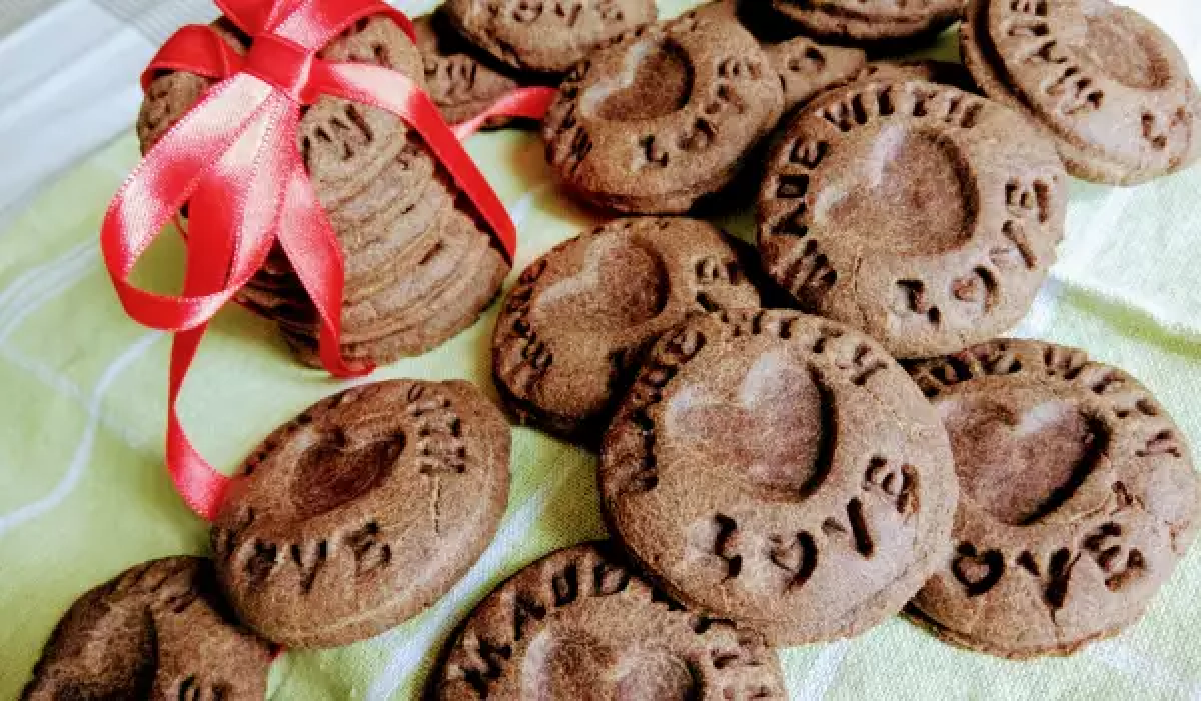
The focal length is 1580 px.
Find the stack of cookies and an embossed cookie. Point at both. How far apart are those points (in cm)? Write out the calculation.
Stack of cookies: at (367, 215), depth: about 29.4 cm
Embossed cookie: at (781, 475), depth: about 27.0 cm
Gap in the image plane: about 8.8 cm
Depth gap = 29.4 - 27.0 = 2.4 cm
Total distance = sqrt(gap in the image plane^2 + depth gap^2) = sqrt(8.8^2 + 2.4^2) = 9.1 cm
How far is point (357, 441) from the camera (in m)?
0.296
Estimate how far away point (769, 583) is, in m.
0.258
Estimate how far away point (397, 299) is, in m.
0.311
